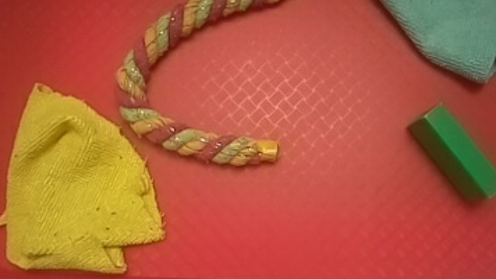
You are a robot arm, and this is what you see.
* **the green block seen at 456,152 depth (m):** 0.26
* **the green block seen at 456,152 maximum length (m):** 0.06
